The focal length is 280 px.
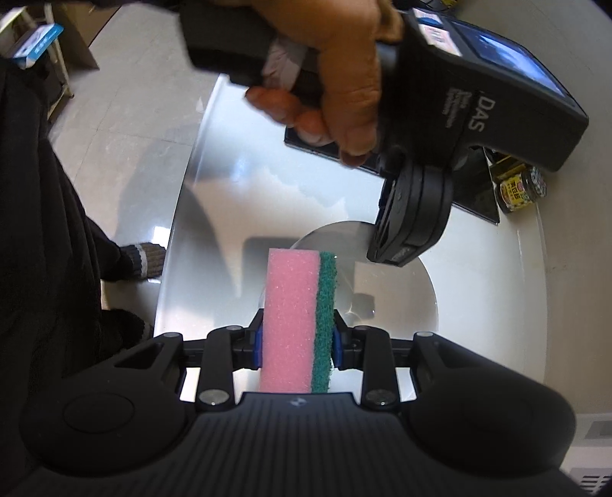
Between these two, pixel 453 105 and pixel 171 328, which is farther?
pixel 171 328

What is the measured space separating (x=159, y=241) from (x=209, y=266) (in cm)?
96.9

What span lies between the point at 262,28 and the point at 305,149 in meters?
0.24

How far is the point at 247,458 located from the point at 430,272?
352 millimetres

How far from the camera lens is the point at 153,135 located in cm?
116.3

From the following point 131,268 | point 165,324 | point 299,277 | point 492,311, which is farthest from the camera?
point 131,268

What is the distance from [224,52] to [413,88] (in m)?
0.08

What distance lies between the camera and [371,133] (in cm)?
11.2

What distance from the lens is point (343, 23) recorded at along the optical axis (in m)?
0.07

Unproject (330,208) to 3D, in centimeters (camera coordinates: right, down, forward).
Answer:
(3.1, -4.6, 31.2)

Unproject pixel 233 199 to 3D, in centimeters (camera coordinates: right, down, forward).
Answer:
(-6.8, -5.0, 27.5)

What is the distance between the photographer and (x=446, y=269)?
1.179 ft

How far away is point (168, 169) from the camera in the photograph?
1.16 metres

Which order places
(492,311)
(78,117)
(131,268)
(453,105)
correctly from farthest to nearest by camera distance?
(78,117) → (131,268) → (492,311) → (453,105)

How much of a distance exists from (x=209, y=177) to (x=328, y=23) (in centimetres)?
22.6

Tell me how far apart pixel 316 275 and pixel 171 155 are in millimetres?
1308

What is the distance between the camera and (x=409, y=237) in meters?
0.12

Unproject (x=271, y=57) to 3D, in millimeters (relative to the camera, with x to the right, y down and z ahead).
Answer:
(-12, -77, 95)

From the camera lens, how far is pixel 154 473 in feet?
0.11

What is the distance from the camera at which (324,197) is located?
1.026 feet

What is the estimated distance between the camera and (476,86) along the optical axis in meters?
0.07

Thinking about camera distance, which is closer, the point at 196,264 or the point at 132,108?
the point at 196,264

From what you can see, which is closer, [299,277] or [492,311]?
[299,277]
